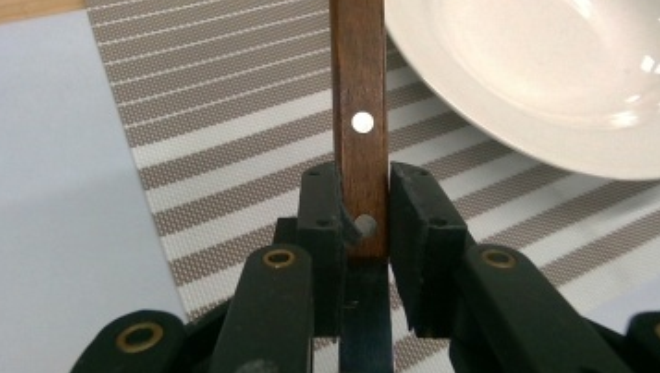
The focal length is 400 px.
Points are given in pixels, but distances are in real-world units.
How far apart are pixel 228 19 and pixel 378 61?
0.153 metres

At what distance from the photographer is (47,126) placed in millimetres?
183

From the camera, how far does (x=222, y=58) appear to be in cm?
21.1

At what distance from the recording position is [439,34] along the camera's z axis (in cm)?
21.5

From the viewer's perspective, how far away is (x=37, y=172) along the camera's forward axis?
17.4 cm

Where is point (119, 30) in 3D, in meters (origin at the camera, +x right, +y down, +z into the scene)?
(-0.111, -0.082, 0.209)

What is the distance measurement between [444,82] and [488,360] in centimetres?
14.4

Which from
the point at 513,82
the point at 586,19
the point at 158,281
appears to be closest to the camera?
the point at 158,281

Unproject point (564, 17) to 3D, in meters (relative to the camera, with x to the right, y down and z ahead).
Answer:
(0.143, -0.103, 0.246)

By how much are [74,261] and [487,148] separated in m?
0.200

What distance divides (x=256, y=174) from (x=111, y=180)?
64mm

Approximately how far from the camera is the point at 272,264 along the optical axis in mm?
68

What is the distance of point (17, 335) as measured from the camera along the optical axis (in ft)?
0.491

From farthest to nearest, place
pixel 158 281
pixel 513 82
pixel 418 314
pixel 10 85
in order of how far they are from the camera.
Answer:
pixel 513 82, pixel 10 85, pixel 158 281, pixel 418 314

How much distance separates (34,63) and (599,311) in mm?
296

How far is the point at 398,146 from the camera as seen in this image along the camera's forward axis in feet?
0.671

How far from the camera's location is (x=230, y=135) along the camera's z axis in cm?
19.4

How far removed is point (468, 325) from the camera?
0.234 ft

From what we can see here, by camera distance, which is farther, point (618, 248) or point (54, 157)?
point (618, 248)

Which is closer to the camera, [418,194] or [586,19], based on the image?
[418,194]

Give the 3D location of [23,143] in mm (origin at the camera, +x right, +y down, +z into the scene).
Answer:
(-139, -20, 178)

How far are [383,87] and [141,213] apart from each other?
126mm

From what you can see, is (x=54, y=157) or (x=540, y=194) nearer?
(x=54, y=157)
